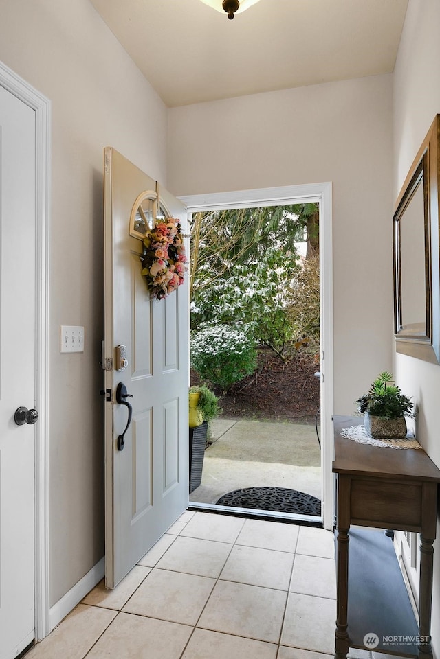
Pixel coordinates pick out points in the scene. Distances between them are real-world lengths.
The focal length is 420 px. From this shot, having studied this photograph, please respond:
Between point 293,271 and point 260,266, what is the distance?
0.51m

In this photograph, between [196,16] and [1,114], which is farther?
[196,16]

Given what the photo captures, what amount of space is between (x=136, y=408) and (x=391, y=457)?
1.25 meters

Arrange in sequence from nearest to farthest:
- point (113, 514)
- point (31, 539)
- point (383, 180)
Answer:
point (31, 539) → point (113, 514) → point (383, 180)

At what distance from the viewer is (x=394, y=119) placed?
2.52 metres

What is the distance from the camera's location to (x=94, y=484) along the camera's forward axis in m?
2.05

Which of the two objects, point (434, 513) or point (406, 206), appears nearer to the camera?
point (434, 513)

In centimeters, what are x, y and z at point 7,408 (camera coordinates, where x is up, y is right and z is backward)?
(-28, -76, -151)

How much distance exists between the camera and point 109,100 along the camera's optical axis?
223 cm

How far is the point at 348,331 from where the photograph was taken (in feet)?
8.59

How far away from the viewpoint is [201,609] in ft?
6.06

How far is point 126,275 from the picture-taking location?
2088mm

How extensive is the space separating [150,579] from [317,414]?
4.23m

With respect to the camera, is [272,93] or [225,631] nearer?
[225,631]

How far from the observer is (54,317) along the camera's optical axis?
177cm

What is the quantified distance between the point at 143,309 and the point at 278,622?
5.20 feet

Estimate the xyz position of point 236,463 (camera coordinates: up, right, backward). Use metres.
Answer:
(-1.37, 0.17, -4.28)

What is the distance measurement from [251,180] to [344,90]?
0.79 metres

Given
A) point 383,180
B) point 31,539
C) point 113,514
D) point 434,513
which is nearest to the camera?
point 434,513

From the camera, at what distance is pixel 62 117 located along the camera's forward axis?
1.83 metres

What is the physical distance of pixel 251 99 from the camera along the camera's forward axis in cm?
283

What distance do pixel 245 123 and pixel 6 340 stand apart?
2174 millimetres

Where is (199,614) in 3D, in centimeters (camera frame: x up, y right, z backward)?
(-124, -9, -181)
